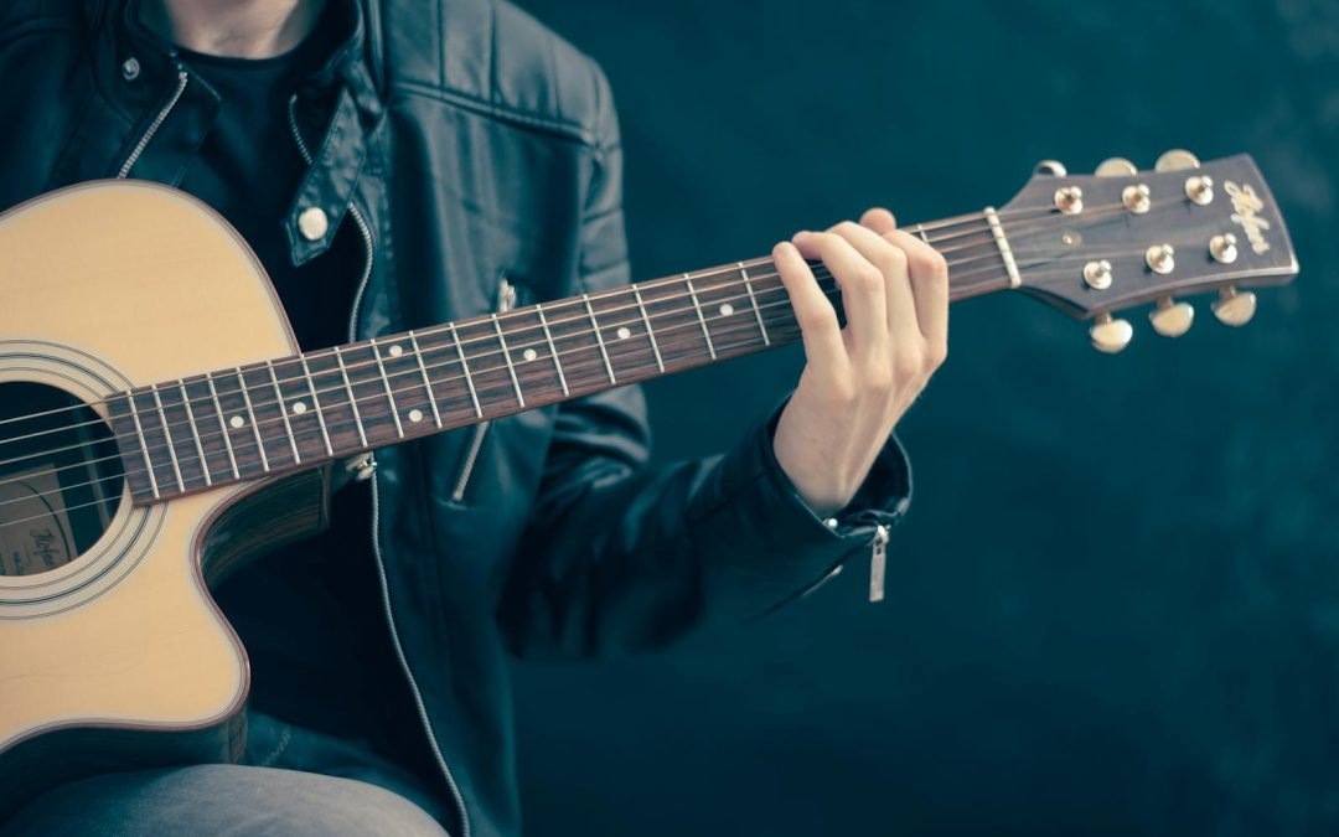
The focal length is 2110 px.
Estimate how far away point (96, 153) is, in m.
1.100
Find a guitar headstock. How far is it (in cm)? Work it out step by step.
Location: (1149, 239)
Endpoints: (1009, 246), (1288, 239)
Size in the image = √((1288 − 1009)² + (246 − 239)²) = 279 px
Physical size ≈ 14.6 cm
Depth = focal length × physical size / size in the image = 2110 × 14.6 / 279 = 110.4 cm
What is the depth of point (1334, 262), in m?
1.468
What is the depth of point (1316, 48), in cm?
145.7
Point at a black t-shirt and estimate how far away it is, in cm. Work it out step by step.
Location: (336, 567)
Endpoints: (256, 63), (341, 733)
Size in the image = √((341 − 256)² + (733 − 63)²) = 675 px
Physical size ≈ 36.8 cm
Depth = focal length × physical size / size in the image = 2110 × 36.8 / 675 = 115.0 cm
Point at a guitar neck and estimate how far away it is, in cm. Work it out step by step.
Location: (475, 366)
Endpoints: (120, 453), (1004, 246)
Size in the image = √((1004 − 120)² + (453 − 246)²) = 908 px
Physical size ≈ 45.0 cm
Depth = focal length × physical size / size in the image = 2110 × 45.0 / 908 = 104.6 cm
